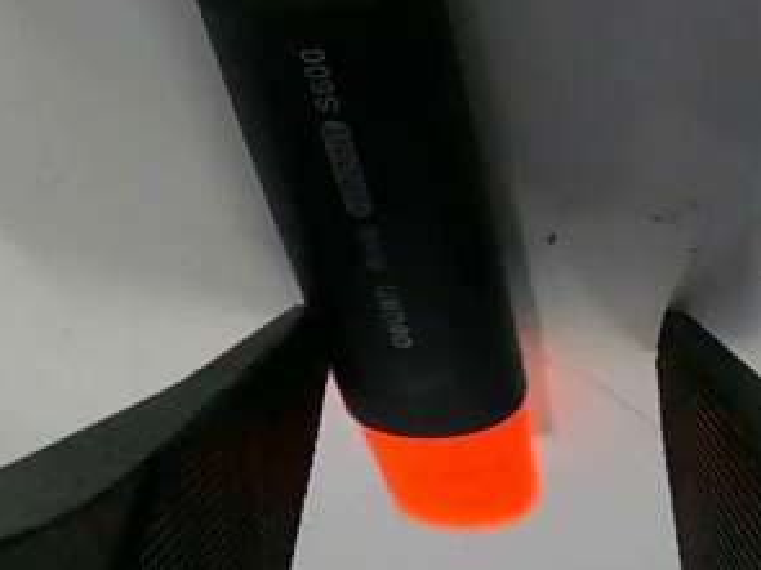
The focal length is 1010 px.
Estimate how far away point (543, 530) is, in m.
0.206
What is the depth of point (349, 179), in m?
0.112
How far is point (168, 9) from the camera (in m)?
0.108
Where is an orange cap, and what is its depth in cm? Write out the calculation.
Location: (470, 481)
Endpoints: (384, 482), (535, 463)
Size in pixels = √((535 − 384)² + (482 − 463)²) = 152 px
Real size ≈ 2.5 cm
Distance = focal length × real size / size in pixels = 1010 × 2.5 / 152 = 16.6 cm
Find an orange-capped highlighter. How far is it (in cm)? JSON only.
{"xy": [334, 42], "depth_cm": 10.0}
